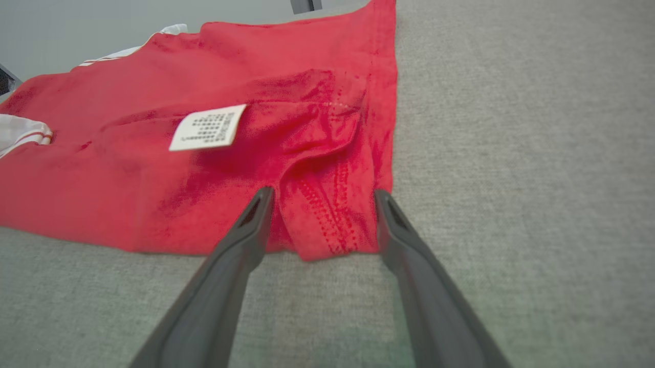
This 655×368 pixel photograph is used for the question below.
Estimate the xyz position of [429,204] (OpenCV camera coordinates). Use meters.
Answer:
(0.044, 0.010, 0.104)

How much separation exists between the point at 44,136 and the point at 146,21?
1.773 feet

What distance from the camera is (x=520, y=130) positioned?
0.380 feet

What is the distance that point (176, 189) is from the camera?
0.402ft

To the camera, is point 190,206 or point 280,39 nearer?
point 190,206

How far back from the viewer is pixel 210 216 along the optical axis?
0.391 ft

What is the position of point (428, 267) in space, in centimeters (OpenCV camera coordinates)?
(2.9, 2.4, 7.0)

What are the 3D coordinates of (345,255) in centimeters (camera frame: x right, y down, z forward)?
(0.8, 3.0, 10.2)

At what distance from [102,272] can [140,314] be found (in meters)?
0.036

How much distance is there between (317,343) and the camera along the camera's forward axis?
0.279 feet

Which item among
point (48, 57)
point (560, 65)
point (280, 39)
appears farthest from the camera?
point (48, 57)

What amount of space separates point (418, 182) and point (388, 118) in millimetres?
41

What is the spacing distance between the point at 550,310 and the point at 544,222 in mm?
32

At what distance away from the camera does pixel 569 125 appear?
11.3 centimetres

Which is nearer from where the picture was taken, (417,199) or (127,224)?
(417,199)

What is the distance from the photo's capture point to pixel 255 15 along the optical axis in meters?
0.538

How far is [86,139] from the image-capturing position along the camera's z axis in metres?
0.179

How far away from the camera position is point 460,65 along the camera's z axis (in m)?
0.152

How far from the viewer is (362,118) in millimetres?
129

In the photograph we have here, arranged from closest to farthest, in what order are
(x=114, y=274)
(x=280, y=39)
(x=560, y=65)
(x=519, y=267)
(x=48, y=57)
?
(x=519, y=267) → (x=114, y=274) → (x=560, y=65) → (x=280, y=39) → (x=48, y=57)

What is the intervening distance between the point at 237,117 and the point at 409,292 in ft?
0.308

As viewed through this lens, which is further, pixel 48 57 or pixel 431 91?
pixel 48 57

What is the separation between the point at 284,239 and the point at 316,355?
4.5 centimetres
